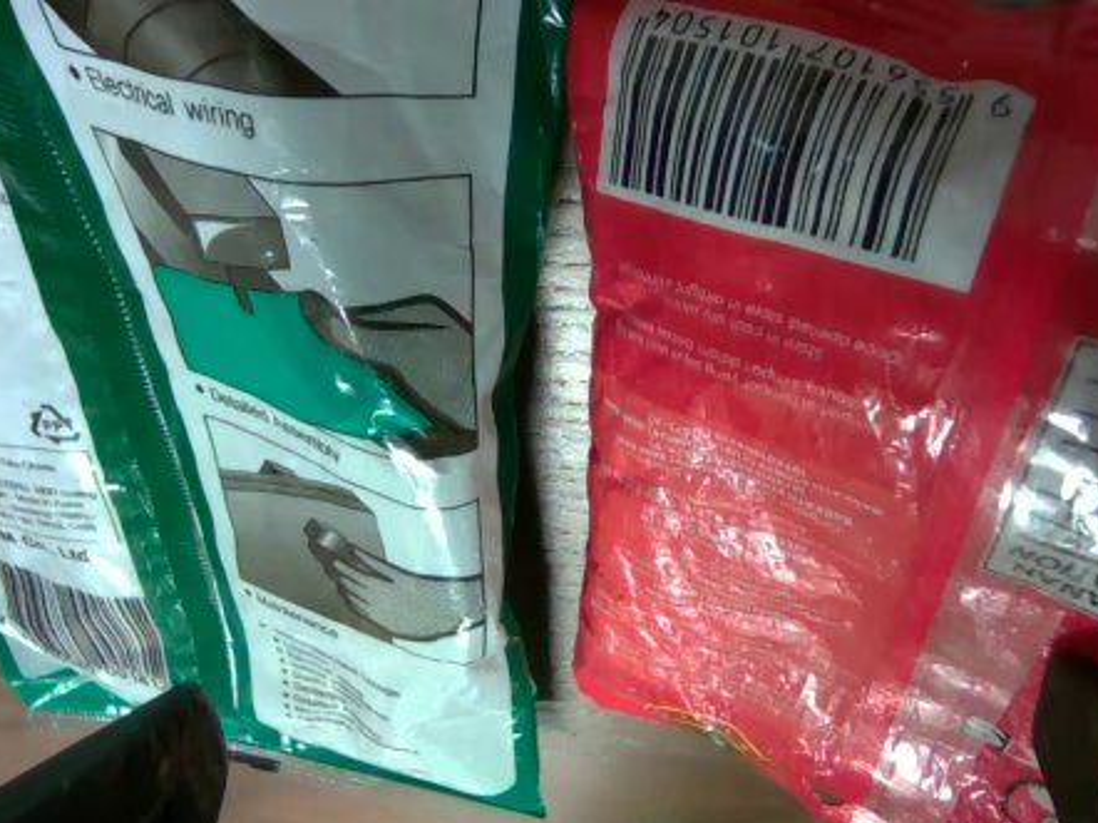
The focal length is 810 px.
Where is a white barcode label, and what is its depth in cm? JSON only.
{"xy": [783, 135], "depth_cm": 8.0}
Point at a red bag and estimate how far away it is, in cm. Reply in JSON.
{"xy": [999, 237], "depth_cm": 7.5}
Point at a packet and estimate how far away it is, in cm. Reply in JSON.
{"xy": [172, 326], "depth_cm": 11.3}
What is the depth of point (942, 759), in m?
0.118
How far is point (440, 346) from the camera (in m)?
0.109
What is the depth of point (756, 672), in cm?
12.7
